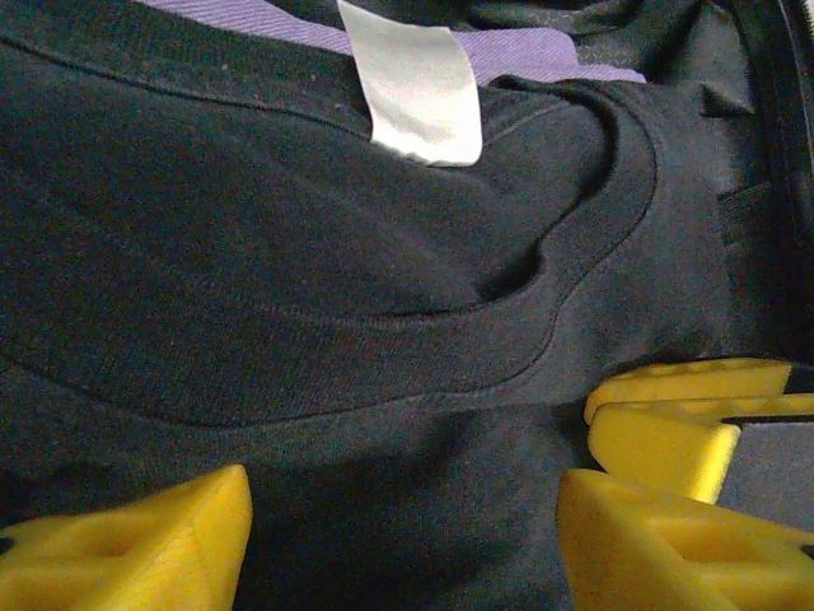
What's the tool-frame vertical offset between the gripper's line and the purple garment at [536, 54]?
A) 0.076 metres down
B) 0.076 metres up
B) 0.076 metres up
How far does the TCP still need to travel forward to reach the level of the purple garment?
A) 0.096 metres
B) 0.149 metres
B) 0.149 metres
Is the purple garment left or right of the robot hand?
A) right
B) left
A) right
